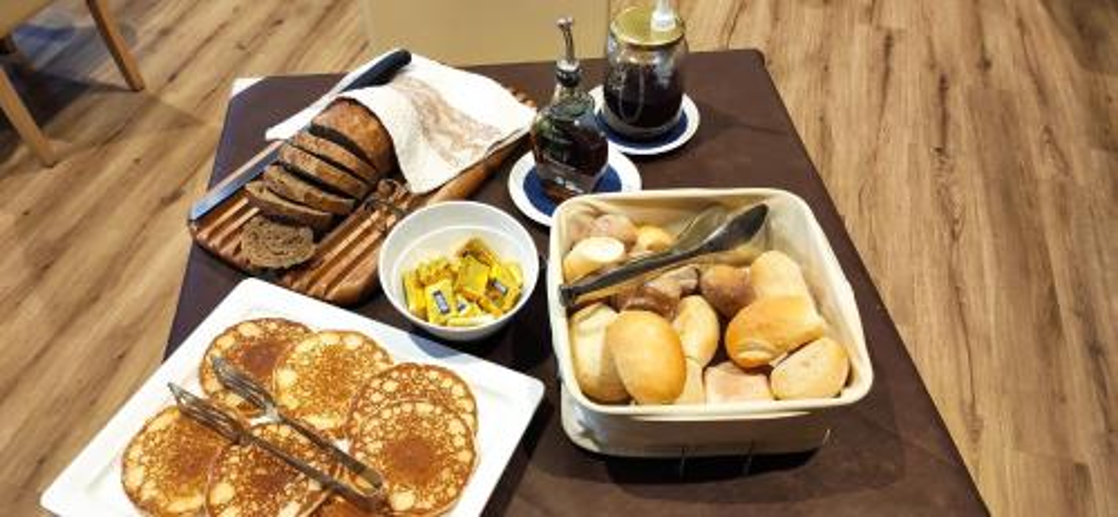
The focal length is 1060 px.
Let me check the distance from the white saucer at 546,207 to the bread knife at 271,148.
(1) 691 mm (2) 323 mm
(2)
Let me check the distance from the small white bowl at 443,242 to the point at 481,184.
(1) 142 mm (2) 46 mm (3) 80 mm
(1)
Let me check the distance from the bread basket at 725,417 to the metal tongs at 273,415.
(1) 394 mm (2) 780 mm
(1)
Let me check the distance from the syrup bottle at 569,133 to the point at 327,207.
(1) 122 mm (2) 263 mm (3) 570 mm
(2)
Let me check the distance from the point at 490,419 to the point at 276,301.
(1) 162 mm (2) 253 mm (3) 395 mm
(2)
Need to know the nearer one: the metal tongs at 273,415 or the bread knife.
(1) the bread knife (2) the metal tongs
(2)
